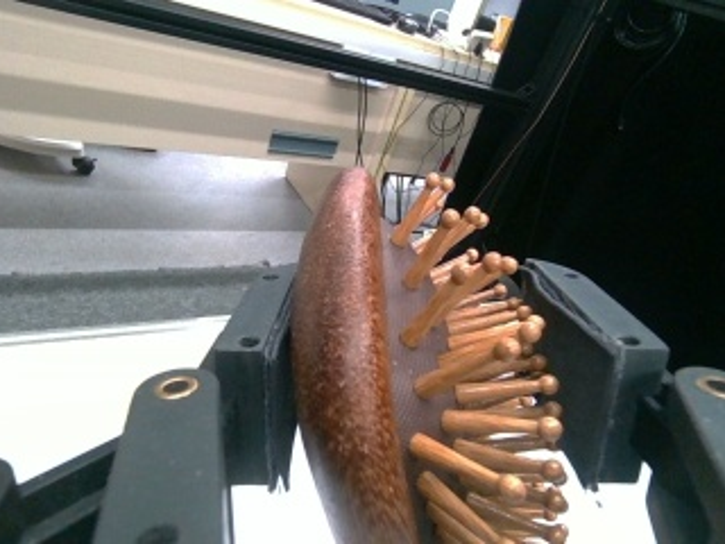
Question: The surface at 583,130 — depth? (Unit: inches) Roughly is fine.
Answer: 52 inches

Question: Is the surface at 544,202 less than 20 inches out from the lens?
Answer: no

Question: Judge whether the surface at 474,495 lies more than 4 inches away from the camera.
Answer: no

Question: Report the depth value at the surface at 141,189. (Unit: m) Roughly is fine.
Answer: 1.63 meters

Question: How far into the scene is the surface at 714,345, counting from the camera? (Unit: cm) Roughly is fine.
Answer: 113 centimeters

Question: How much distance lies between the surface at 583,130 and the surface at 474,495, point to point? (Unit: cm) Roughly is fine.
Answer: 143 centimeters

